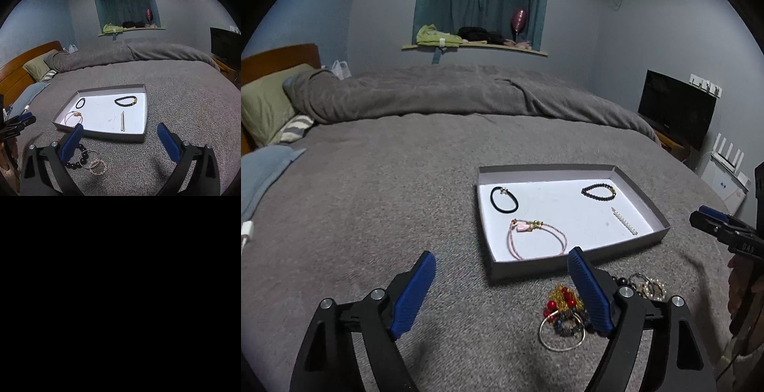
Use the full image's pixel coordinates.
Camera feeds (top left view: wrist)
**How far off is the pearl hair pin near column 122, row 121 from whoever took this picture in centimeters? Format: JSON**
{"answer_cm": 24.0}

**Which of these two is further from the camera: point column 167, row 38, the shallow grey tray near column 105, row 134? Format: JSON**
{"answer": "point column 167, row 38"}

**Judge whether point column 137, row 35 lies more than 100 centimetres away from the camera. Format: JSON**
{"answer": true}

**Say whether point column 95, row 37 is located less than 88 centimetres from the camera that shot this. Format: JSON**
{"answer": false}

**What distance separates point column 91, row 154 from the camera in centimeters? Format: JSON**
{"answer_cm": 17.8}

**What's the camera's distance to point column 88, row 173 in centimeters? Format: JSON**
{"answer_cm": 13.7}

